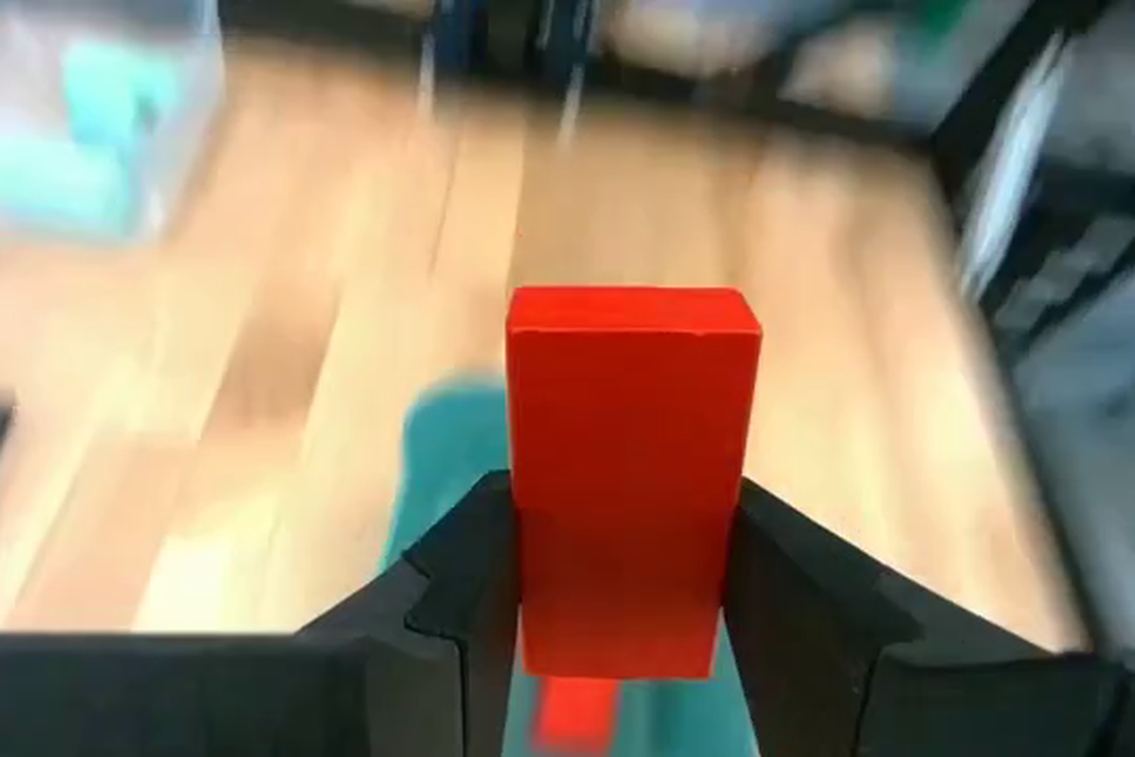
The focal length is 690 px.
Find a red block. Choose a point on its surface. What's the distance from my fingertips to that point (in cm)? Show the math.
Where the fingertips would meet: pixel (625, 506), depth ≈ 11.0 cm
Red block: pixel (633, 358), depth ≈ 8.3 cm
Forward = object depth − fingertip depth = 8.3 − 11.0 = -2.7 cm
Right of the fingertips ≈ -0.2 cm
Down from the fingertips ≈ -2.3 cm
Distance = √(forward² + right² + down²) = √((-2.7)² + (-0.2)² + (-2.3)²) = 3.6 cm
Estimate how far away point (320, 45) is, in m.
0.520
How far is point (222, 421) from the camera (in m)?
0.356
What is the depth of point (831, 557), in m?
0.076
